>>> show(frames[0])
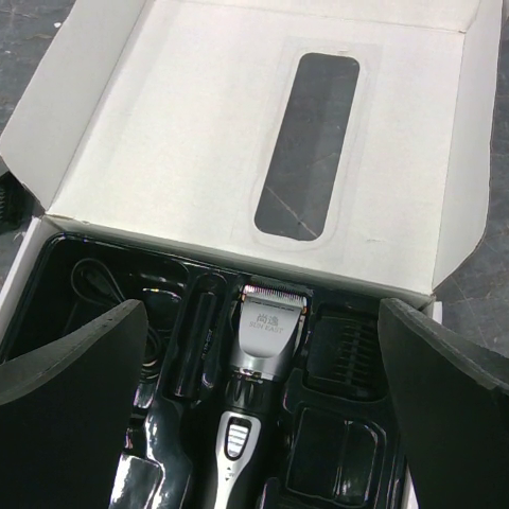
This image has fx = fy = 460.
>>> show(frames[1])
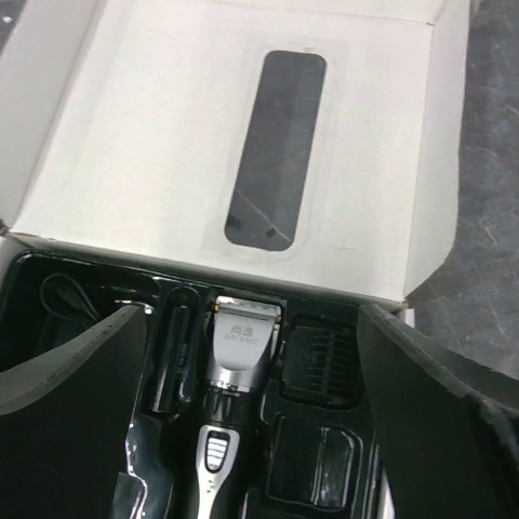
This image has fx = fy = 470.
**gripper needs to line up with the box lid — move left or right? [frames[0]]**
Left.

